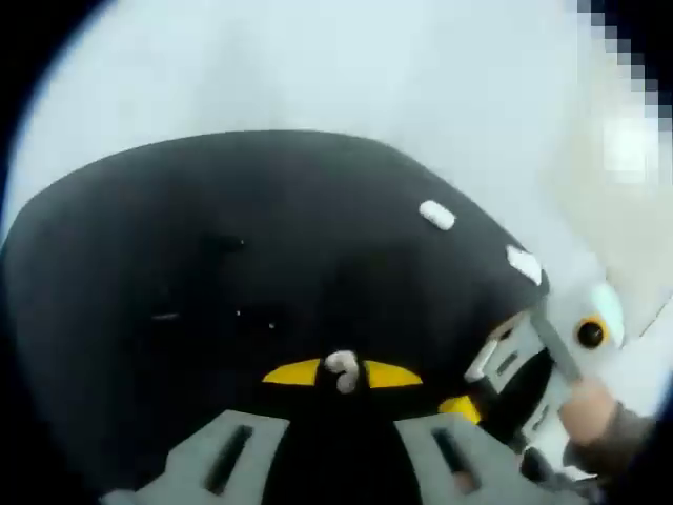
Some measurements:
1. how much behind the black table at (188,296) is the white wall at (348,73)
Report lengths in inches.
13
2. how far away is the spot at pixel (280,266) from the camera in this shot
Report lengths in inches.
7
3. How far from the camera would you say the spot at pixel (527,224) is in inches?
17
